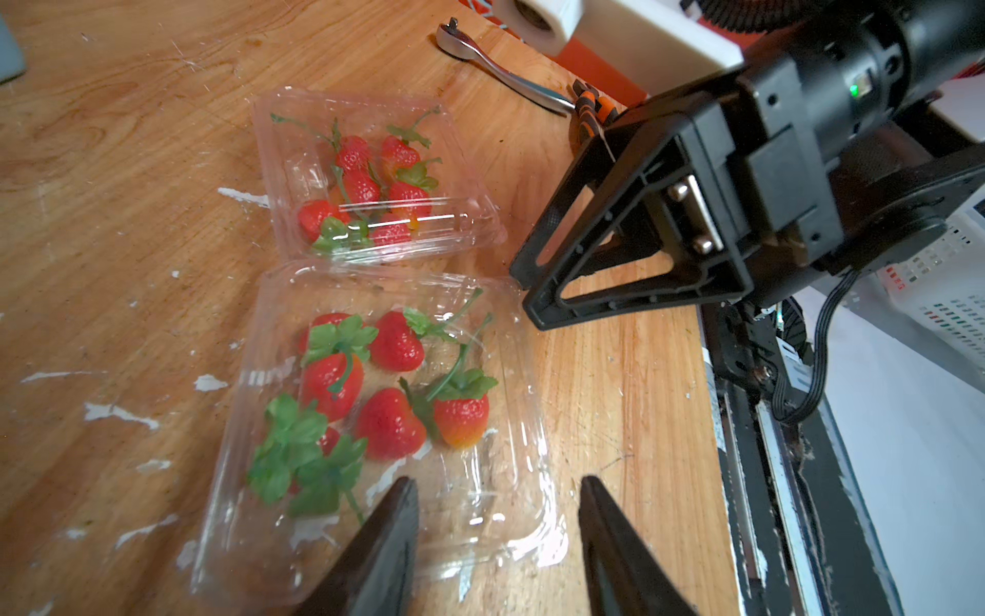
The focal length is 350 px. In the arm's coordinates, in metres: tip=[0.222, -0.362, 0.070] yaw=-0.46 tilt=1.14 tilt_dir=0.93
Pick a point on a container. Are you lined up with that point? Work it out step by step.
Container: at (432, 214)
Spot straight below the gripper: (448, 516)
Gap right in the picture: about -0.026 m
Gap up in the picture: about 0.132 m
Picture right, in the arm's axes = (cos(yaw), sin(yaw)) = (cos(-0.46), sin(-0.46)) = (0.896, -0.444)
Picture up, in the arm's axes = (-sin(yaw), cos(yaw)) = (0.444, 0.896)
Move = gap right * picture right + gap up * picture up = -0.026 * (0.896, -0.444) + 0.132 * (0.444, 0.896) = (0.035, 0.130) m
Target = tip + move = (0.222, -0.362) + (0.035, 0.130) = (0.257, -0.232) m
Distance to move = sqrt(0.035^2 + 0.130^2) = 0.135 m
Lined up (within 0.02 m)? 0.135 >= 0.02, so no
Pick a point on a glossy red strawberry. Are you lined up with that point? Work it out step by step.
Glossy red strawberry: at (388, 424)
Spot straight below the gripper: (448, 516)
Gap right in the picture: about -0.029 m
Gap up in the picture: about 0.028 m
Picture right, in the arm's axes = (cos(yaw), sin(yaw)) = (cos(-0.46), sin(-0.46)) = (0.896, -0.444)
Picture up, in the arm's axes = (-sin(yaw), cos(yaw)) = (0.444, 0.896)
Move = gap right * picture right + gap up * picture up = -0.029 * (0.896, -0.444) + 0.028 * (0.444, 0.896) = (-0.014, 0.038) m
Target = tip + move = (0.222, -0.362) + (-0.014, 0.038) = (0.208, -0.324) m
Distance to move = sqrt((-0.014)^2 + 0.038^2) = 0.040 m
Lined up (within 0.02 m)? 0.040 >= 0.02, so no
